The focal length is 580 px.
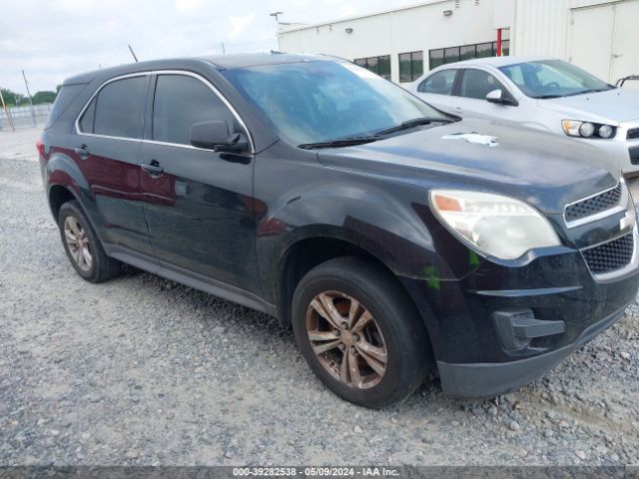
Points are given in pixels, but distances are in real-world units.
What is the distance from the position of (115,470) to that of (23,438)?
620mm

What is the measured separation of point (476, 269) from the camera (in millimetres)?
2377

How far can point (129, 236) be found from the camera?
428 cm

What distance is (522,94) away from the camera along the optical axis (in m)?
7.24

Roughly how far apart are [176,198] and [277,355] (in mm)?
1168

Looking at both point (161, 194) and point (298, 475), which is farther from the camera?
point (161, 194)

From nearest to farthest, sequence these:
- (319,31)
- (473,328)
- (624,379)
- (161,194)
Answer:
(473,328) < (624,379) < (161,194) < (319,31)

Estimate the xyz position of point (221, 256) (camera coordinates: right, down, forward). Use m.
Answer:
(-0.59, 0.10, 3.48)

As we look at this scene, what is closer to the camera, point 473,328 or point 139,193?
point 473,328

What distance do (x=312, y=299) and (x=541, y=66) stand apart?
6338 mm

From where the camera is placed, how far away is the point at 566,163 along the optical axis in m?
2.82

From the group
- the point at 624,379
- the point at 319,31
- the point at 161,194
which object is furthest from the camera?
the point at 319,31

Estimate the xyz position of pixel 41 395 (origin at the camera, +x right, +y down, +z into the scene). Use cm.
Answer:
(-158, 89, 329)

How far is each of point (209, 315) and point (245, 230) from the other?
123 cm

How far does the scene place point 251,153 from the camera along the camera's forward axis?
10.6 ft

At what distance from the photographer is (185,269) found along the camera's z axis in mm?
3861

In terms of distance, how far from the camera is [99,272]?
496cm

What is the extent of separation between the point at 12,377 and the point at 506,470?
113 inches

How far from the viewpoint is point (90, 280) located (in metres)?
5.12

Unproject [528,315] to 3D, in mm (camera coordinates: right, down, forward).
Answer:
(869, 317, 2410)

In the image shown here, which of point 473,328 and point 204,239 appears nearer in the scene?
point 473,328

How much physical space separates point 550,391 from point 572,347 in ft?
1.73

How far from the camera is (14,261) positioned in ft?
19.8
